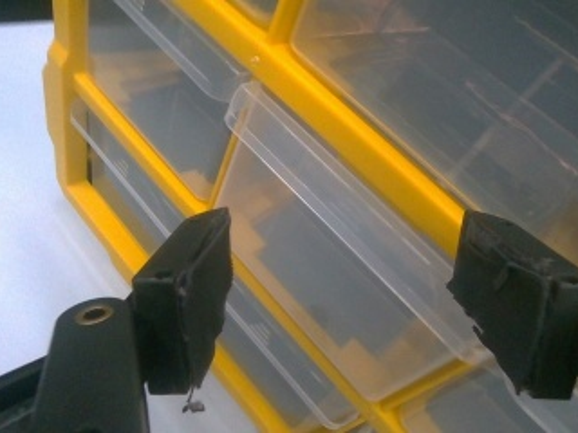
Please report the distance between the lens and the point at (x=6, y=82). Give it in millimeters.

Around 366 mm

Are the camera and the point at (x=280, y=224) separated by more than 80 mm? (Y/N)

Y

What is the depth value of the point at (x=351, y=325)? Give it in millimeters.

Around 164 mm

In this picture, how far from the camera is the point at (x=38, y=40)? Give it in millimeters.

Around 413 mm

